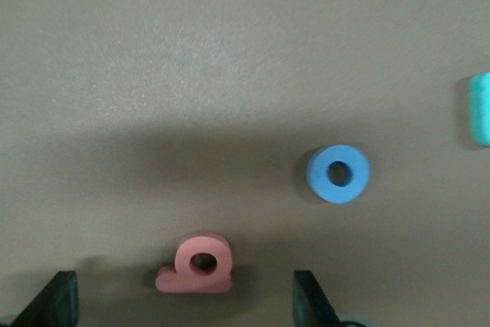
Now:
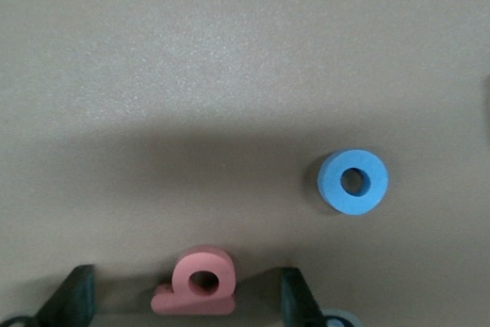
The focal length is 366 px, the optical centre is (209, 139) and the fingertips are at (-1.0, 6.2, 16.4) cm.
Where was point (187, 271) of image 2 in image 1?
[188, 253]
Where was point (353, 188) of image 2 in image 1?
[338, 179]
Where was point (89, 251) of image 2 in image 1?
[99, 235]
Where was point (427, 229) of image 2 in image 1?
[403, 217]
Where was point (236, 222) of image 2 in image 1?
[232, 210]
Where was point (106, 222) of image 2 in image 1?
[115, 209]
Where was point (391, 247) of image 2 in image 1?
[371, 233]
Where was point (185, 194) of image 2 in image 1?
[187, 184]
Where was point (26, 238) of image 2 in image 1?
[41, 224]
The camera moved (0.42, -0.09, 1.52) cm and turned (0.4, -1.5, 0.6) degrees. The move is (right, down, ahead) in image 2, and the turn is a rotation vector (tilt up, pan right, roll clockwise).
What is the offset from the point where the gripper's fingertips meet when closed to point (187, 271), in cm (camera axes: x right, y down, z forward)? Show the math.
Match in image 1: (188, 253)
Lens distortion: small
With the camera's turn undone = (188, 253) rotated by (-0.4, 1.5, -0.6) degrees = (199, 256)
Disparity in y = 256 − 271 = -15 px
Pixels from centre = 256 − 139 = 117 px
Depth = (focal length × move down − pixels from centre × move ahead) / disparity = (366 × (-0.09) − 117 × 1.52) / (-15) = (-32.94 − 177.84) / (-15) = -210.78 / (-15) = 14.1 cm
Right of the camera = (x − centre x) × depth / focal length = (187 − 209) × 14.1 / 366 = -0.8 cm
Down from the camera = (y − centre y) × depth / focal length = (271 − 139) × 14.1 / 366 = 5.1 cm
Offset = (right, down, depth) − fingertips = (-0.8, 5.1, 14.1) − (-1.0, 6.2, 16.4) = (0.2, -1.1, -2.3) cm
Is that point where the fingertips would close? maybe
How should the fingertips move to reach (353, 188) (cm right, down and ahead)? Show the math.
Match in image 1: (338, 179)
Lens distortion: small
With the camera's turn undone = (338, 179) rotated by (-0.4, 1.5, -0.6) degrees = (349, 181)
Disparity in y = 181 − 188 = -7 px, too small to triangulate
Estimated depth ≈ 14.4 cm
Right of the camera = (x − centre x) × depth / focal length = (353 − 209) × 14.4 / 366 = 5.7 cm
Down from the camera = (y − centre y) × depth / focal length = (188 − 139) × 14.4 / 366 = 1.9 cm
Offset = (right, down, depth) − fingertips = (5.7, 1.9, 14.4) − (-1.0, 6.2, 16.4) = (6.7, -4.3, -2.0) cm
Is that point where the fingertips would close? no
